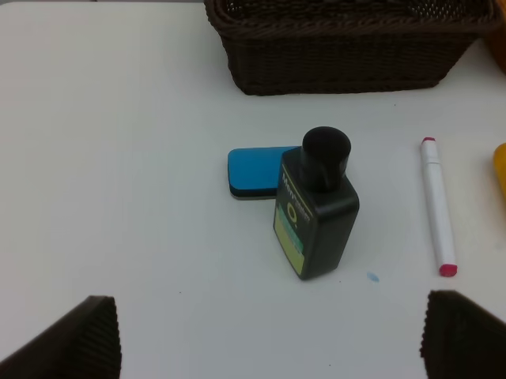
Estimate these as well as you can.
how far in front of the tool tip is the dark basket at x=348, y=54, along the approach
Use centimeters. Number only. 39.0
For the dark basket, give the up-or-down offset from the gripper's boresight in the wrist image. Use centimeters. Number only. Use signs: + is up. 1.4
Check which is nearer my gripper tips — the marker or the pump bottle. pump bottle
left or right of the jaws: the dark basket right
